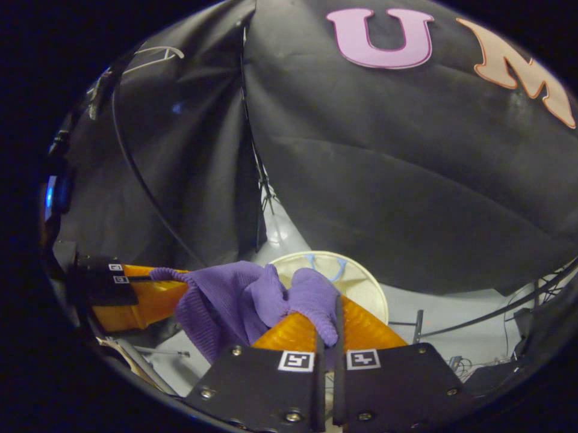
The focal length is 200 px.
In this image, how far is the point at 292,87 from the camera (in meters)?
0.474

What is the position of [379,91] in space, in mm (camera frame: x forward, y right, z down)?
(344, 204, -367)

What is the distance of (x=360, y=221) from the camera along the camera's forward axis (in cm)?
64.1

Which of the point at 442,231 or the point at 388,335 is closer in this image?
the point at 388,335

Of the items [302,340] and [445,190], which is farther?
[445,190]

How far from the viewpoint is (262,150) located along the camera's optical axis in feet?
2.368

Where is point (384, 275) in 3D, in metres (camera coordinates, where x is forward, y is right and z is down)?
(0.745, 0.419, 0.303)

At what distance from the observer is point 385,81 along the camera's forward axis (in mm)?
317

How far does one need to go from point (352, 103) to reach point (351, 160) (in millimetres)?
194

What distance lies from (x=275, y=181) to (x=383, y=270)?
0.642m

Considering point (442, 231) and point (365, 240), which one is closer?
point (442, 231)

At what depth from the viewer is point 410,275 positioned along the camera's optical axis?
0.654 m

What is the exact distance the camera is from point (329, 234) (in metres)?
0.786

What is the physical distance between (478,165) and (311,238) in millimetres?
746

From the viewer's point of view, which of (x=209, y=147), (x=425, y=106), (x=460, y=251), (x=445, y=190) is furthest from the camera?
(x=209, y=147)

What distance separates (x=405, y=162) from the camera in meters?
0.421

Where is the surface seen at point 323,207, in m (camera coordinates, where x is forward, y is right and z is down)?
(0.710, 0.127, -0.040)

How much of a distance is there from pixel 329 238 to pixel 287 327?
0.731 m

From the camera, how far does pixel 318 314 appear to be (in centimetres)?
10.1

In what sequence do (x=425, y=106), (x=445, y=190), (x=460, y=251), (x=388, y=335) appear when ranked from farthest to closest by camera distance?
(x=460, y=251) > (x=445, y=190) > (x=425, y=106) > (x=388, y=335)

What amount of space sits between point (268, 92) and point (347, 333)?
2.377 feet

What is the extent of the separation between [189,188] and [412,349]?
29.32 inches

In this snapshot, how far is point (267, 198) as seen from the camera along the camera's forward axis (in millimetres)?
890
